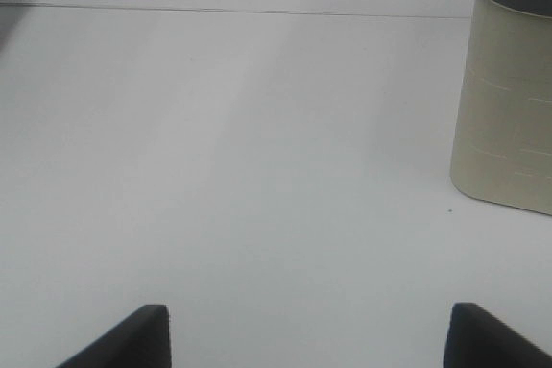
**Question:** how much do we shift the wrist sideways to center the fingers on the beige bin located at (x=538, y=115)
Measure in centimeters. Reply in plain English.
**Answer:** The lateral move that lines the hand up with the beige bin located at (x=538, y=115) is 17.4 centimeters to the right.

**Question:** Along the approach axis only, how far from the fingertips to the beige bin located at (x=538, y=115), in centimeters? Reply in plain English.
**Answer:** Along where the gripper points, the separation between its tips and the beige bin located at (x=538, y=115) is 25.3 centimeters.

